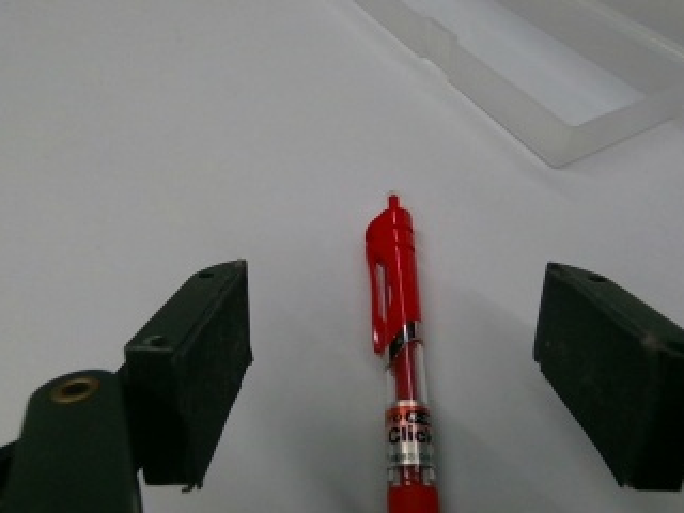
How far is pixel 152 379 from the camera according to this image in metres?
0.066

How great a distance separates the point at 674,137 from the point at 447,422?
156 mm

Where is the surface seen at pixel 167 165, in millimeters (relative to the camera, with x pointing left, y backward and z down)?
(71, -190, -37)

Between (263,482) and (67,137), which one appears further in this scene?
(67,137)

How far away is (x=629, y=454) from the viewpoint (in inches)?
2.78

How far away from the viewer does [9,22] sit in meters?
0.272

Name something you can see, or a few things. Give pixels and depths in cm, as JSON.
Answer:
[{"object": "pen", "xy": [400, 343], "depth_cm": 12.9}, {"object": "box", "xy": [580, 73], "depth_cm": 21.6}]

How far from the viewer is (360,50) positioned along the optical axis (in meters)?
0.236

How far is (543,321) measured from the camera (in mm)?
96

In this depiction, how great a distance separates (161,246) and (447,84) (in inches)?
5.74

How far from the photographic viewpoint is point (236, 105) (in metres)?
0.213

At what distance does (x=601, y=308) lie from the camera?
7.7cm

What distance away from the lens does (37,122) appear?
0.696 feet

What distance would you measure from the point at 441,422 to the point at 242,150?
13.1cm

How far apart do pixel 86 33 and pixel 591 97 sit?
26.6 centimetres

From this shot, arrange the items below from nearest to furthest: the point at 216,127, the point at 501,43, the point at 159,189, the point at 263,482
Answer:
the point at 263,482, the point at 159,189, the point at 216,127, the point at 501,43

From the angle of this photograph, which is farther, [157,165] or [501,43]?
[501,43]

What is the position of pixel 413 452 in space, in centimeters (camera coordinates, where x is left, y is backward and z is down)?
(-1.7, -11.2, 4.7)
